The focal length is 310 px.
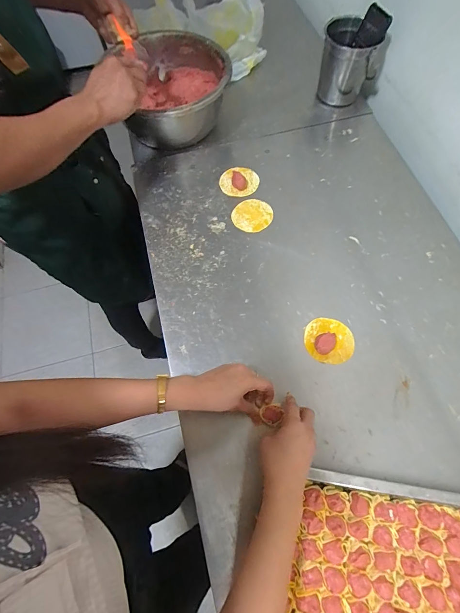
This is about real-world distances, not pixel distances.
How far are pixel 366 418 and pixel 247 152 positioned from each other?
60.3 cm

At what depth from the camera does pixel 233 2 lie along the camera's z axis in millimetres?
707

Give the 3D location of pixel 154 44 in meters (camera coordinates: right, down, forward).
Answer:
(-0.170, -0.590, 0.696)

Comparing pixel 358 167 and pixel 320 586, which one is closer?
pixel 320 586

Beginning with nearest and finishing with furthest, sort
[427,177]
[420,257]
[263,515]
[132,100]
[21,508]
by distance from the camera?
[21,508], [263,515], [132,100], [420,257], [427,177]

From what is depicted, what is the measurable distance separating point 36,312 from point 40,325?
0.07m

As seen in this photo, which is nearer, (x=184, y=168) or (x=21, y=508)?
(x=21, y=508)

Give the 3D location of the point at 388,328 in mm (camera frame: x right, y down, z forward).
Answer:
(282, 40, 542)

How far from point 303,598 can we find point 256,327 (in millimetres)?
367

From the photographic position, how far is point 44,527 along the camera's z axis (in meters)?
0.19

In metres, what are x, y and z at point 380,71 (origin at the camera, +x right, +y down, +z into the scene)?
(0.364, -0.570, 0.738)

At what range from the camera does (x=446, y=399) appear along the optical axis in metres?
0.48

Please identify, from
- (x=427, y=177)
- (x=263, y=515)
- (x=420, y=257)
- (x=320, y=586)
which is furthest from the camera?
(x=427, y=177)

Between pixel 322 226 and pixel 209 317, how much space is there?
303mm

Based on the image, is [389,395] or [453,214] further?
[453,214]

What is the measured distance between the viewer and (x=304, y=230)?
63.0 centimetres

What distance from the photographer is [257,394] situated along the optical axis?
0.48m

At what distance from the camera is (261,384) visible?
0.45 meters

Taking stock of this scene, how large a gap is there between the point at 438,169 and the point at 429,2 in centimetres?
33.4

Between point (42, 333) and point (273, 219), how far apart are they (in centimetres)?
131.2

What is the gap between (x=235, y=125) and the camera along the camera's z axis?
2.411 feet

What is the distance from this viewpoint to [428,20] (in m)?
0.64

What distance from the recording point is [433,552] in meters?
0.39
